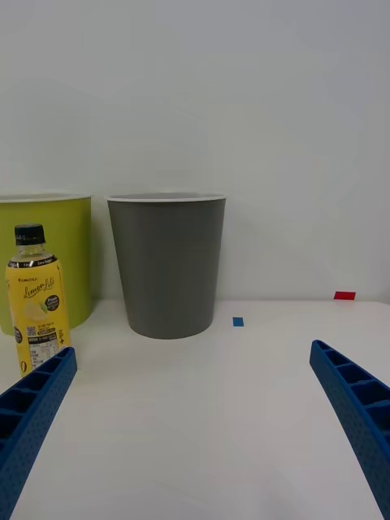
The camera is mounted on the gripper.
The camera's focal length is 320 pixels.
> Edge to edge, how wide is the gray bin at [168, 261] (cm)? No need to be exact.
17
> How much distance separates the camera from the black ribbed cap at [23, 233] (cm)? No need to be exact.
36
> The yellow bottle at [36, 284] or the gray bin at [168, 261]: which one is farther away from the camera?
gray bin
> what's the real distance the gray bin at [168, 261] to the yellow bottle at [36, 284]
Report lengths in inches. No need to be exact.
7
